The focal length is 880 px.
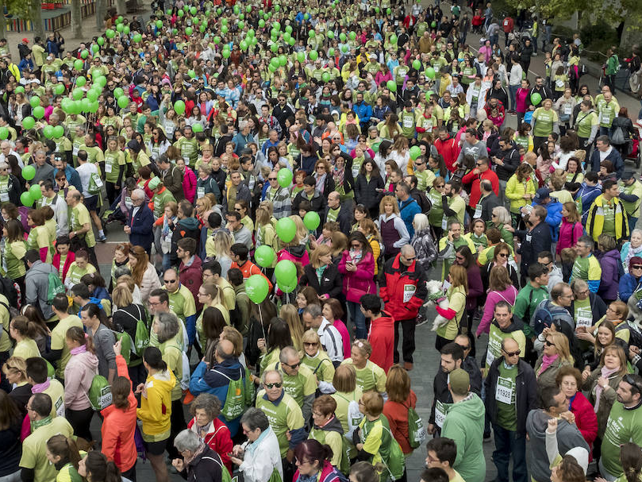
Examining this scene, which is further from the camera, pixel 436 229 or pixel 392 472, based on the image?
pixel 436 229

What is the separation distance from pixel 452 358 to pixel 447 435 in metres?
0.71

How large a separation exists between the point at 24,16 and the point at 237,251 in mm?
23451

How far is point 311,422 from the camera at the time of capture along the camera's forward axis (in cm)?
854

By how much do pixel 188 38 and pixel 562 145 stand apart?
714 inches

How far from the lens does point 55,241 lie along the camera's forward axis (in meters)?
9.77

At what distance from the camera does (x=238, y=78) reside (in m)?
18.9

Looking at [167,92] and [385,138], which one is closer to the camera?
[385,138]

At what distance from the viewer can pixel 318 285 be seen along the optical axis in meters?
9.24

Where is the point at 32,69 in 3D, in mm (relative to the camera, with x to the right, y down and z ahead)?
(-7559, -4496, 22598)

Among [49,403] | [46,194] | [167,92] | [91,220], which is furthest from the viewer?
[167,92]

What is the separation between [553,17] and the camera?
101 feet

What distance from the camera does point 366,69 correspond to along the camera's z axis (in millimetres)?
19424

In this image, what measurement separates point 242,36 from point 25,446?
74.2ft

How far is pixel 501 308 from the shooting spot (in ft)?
24.4

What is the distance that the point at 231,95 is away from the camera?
58.4 feet

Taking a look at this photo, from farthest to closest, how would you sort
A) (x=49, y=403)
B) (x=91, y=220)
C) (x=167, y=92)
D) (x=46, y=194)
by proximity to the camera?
(x=167, y=92) > (x=91, y=220) > (x=46, y=194) > (x=49, y=403)

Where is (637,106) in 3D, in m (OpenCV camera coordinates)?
(8.76, -3.75, 24.63)

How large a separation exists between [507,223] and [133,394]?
16.2 feet

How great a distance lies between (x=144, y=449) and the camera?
26.0 ft

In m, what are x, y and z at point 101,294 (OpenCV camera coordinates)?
(-2.18, 0.54, 8.65)

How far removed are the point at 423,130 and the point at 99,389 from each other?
30.5ft

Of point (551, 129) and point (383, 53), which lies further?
point (383, 53)
